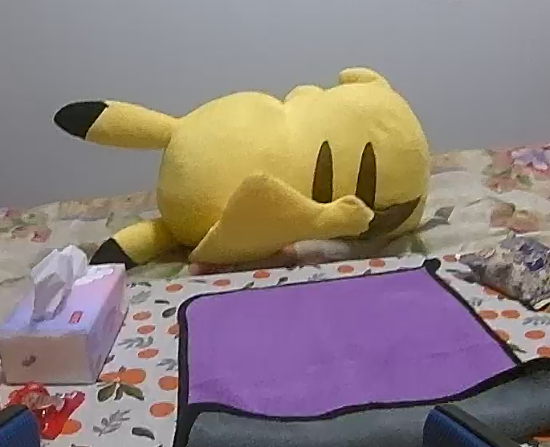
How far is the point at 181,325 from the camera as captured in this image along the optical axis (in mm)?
590

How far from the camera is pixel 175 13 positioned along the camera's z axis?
1.73 meters

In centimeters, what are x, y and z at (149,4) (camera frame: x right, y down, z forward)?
(-37.0, -67.1, 170.7)

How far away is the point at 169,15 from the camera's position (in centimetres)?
172.6

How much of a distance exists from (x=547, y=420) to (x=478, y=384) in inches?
2.57

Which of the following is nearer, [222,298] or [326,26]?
[222,298]

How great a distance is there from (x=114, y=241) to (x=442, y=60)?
55.52 inches

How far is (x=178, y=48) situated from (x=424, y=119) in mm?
816

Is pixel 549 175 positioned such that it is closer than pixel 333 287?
No

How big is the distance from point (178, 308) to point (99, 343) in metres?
0.13

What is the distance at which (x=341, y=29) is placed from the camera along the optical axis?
1.80 meters

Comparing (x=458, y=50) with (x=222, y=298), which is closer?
(x=222, y=298)

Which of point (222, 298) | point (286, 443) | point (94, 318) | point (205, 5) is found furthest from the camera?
point (205, 5)

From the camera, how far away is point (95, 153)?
71.70 inches

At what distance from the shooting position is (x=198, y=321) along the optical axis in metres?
0.60

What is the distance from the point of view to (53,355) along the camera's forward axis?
1.594 ft

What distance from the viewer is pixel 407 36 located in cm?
182.4

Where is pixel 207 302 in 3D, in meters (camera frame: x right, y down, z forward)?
(-0.072, 0.085, 0.639)

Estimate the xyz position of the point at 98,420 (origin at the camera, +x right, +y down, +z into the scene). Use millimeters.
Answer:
(-140, 156, 444)

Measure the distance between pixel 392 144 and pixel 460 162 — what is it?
41.4 centimetres

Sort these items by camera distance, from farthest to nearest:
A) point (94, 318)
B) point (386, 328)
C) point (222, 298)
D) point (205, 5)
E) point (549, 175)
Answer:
point (205, 5), point (549, 175), point (222, 298), point (386, 328), point (94, 318)

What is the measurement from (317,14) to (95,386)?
153.6 centimetres

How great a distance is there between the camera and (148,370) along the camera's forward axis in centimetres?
51.4
